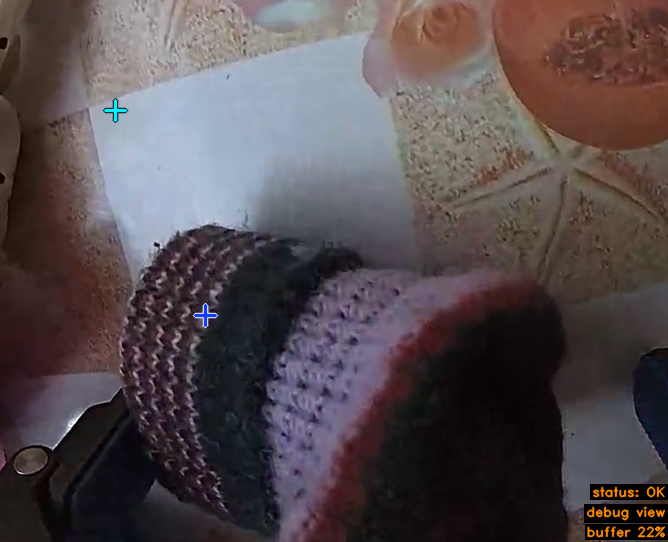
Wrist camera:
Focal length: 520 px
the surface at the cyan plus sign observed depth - 4 inches
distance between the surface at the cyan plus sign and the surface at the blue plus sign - 2 inches
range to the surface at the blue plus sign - 3 inches
